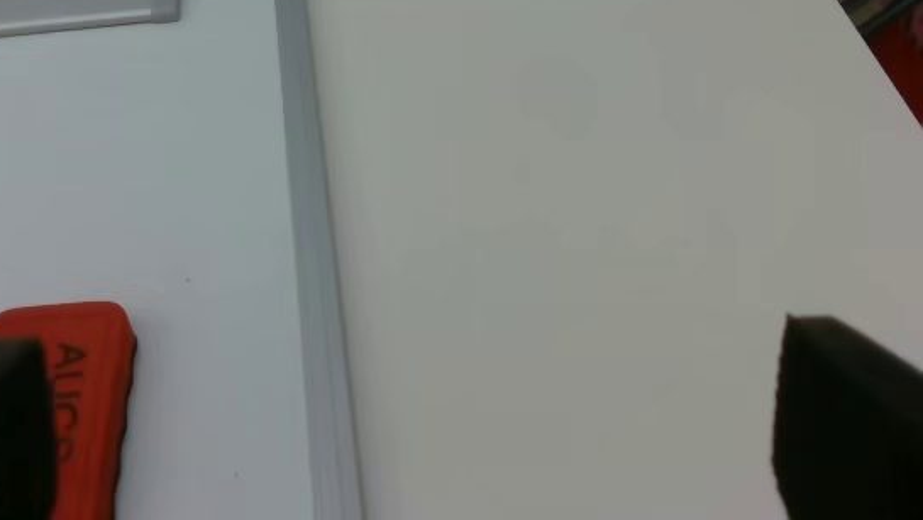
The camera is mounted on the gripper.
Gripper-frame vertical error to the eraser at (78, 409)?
Down: 0.175m

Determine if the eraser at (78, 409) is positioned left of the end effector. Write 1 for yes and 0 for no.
1

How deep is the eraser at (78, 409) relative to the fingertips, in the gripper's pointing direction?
0.219m

